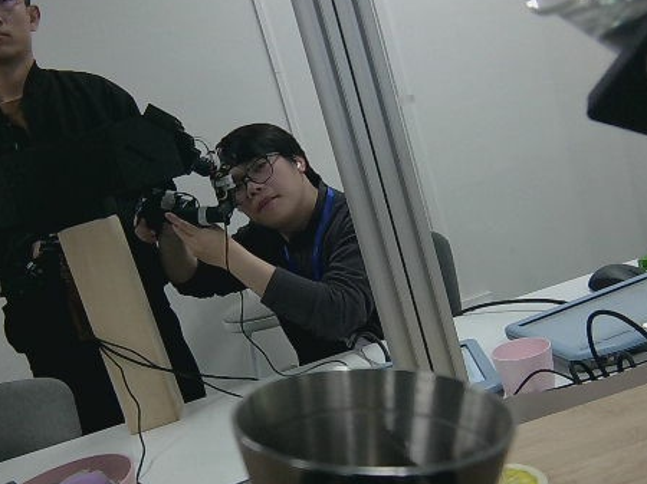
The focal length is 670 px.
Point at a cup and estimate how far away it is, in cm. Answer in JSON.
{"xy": [518, 358], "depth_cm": 82.8}
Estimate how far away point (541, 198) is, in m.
2.627
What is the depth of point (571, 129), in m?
2.594
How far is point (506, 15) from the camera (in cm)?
249.0
